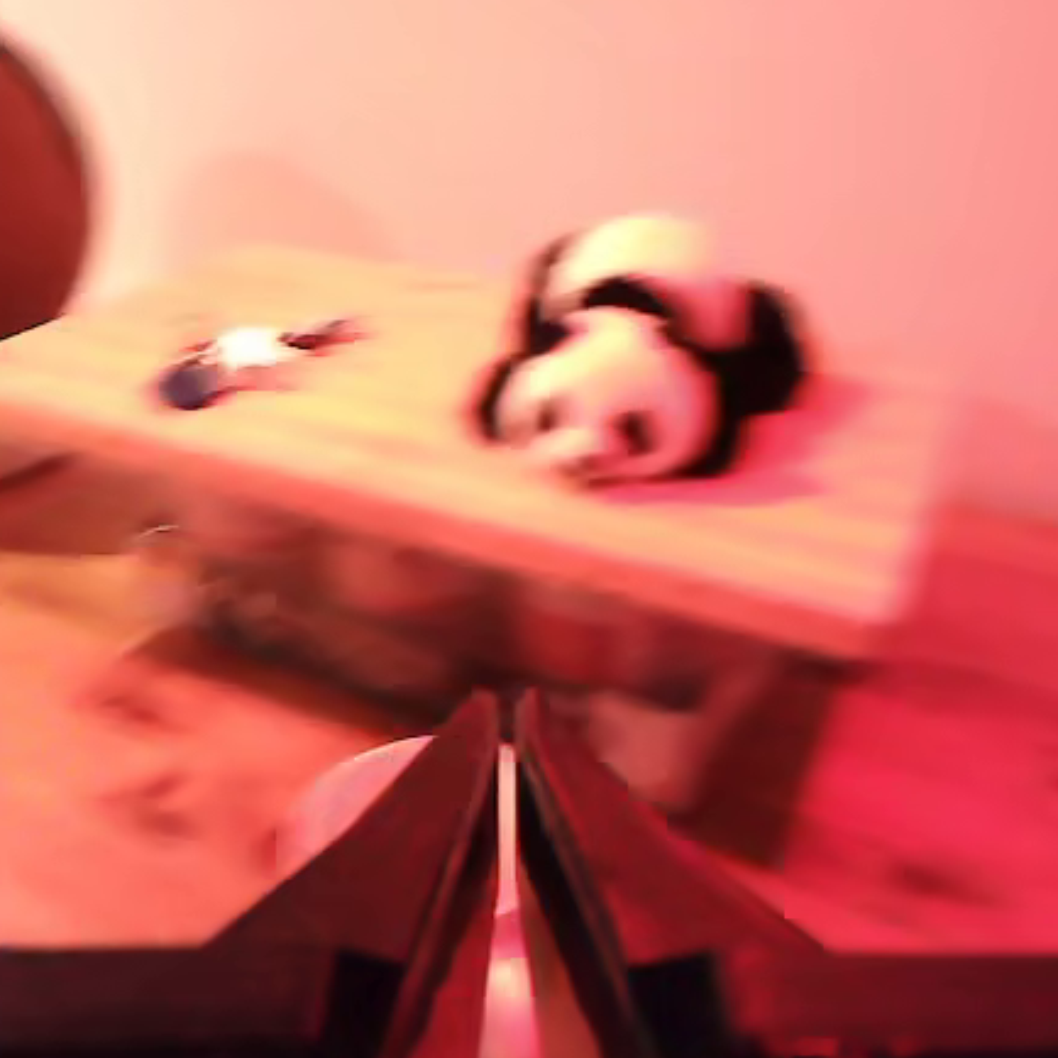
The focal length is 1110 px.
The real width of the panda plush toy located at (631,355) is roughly 12cm.
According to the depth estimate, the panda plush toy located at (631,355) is 44cm from the camera.
